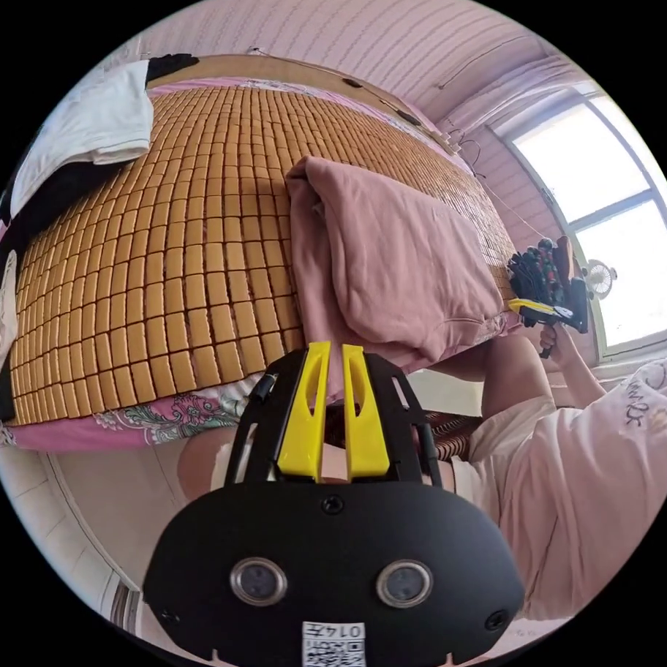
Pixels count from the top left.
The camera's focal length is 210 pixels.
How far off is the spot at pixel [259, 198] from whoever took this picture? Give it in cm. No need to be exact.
Somewhere near 24 centimeters.
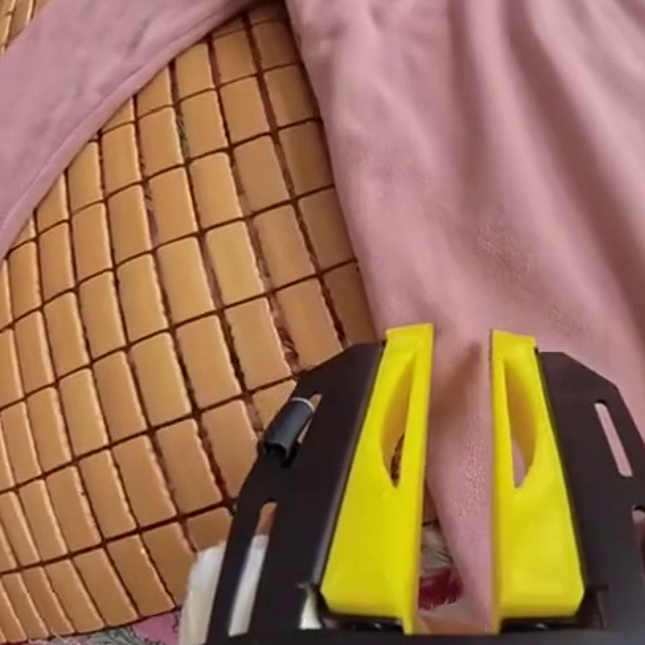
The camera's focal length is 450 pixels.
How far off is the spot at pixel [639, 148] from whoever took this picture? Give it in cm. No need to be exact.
Somewhere near 18 centimeters.
